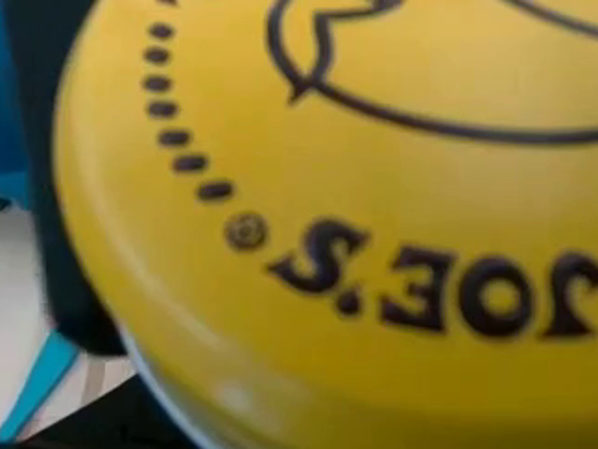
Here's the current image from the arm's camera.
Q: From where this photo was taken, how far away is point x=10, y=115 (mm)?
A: 345 mm
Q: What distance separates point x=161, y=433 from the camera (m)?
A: 0.063 m
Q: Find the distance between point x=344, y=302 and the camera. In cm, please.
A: 2.5 cm
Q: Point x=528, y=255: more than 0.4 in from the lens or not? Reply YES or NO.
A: YES
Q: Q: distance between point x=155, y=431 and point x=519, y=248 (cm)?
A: 4.9 cm
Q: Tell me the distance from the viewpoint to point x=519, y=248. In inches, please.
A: 1.0 in
